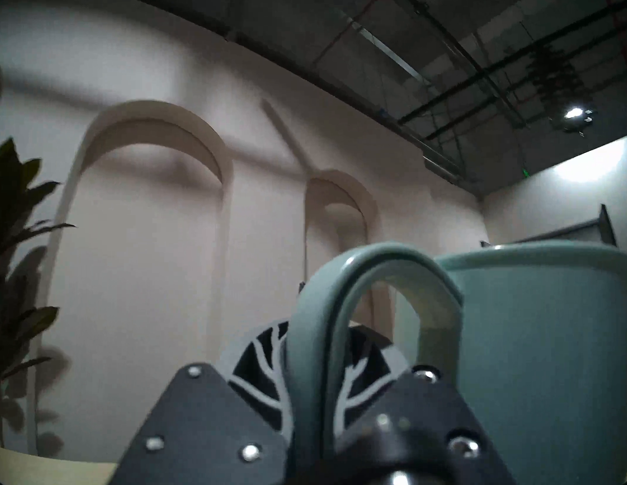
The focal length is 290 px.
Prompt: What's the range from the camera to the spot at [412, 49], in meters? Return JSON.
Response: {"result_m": 2.788}

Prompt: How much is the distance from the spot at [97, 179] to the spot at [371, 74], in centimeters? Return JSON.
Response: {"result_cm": 296.8}

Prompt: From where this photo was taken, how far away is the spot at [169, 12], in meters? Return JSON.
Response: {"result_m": 1.686}

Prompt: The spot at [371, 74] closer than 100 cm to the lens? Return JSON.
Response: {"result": false}

